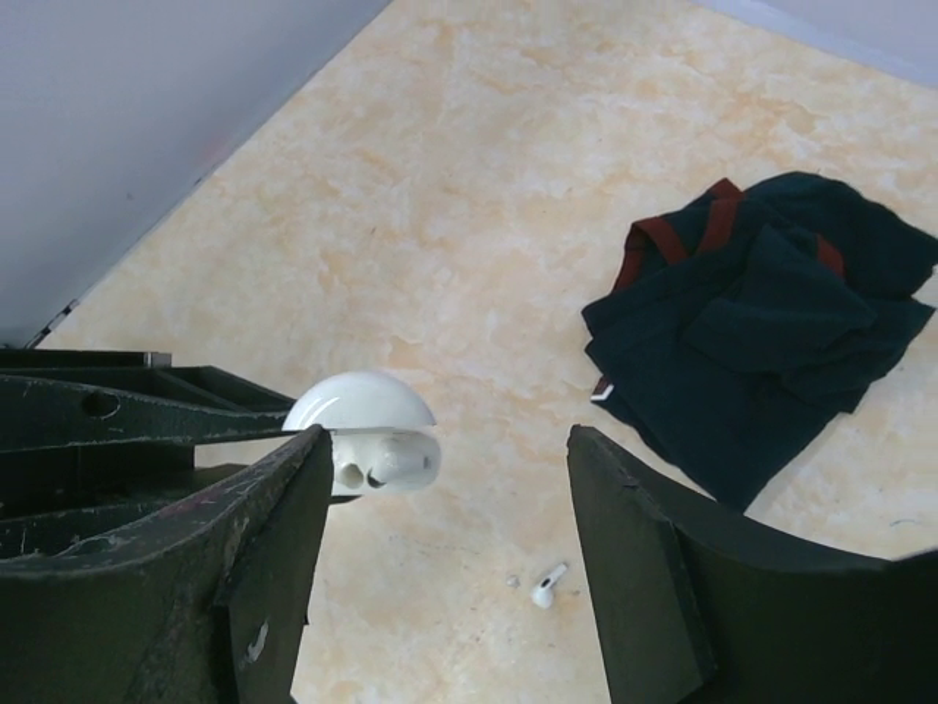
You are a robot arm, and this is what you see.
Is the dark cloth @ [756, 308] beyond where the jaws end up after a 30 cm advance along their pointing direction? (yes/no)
No.
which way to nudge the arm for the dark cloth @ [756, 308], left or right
Right.
